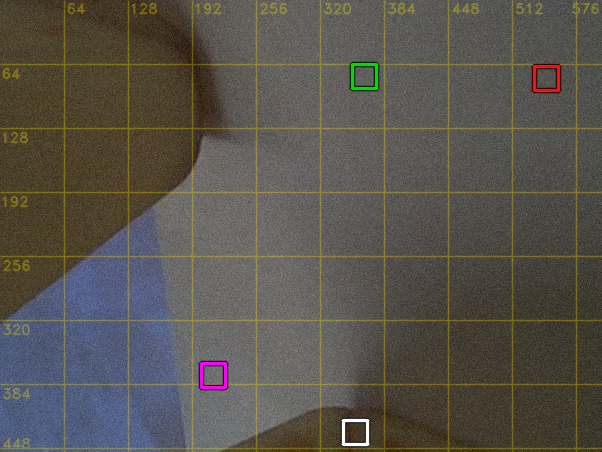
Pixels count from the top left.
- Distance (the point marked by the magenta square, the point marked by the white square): 1.5 inches.
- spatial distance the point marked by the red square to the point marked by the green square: 0.8 inches.
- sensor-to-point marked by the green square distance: 3.0 inches.
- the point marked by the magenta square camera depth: 4.6 inches.
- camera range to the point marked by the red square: 2.5 inches.
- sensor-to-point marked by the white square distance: 3.3 inches.
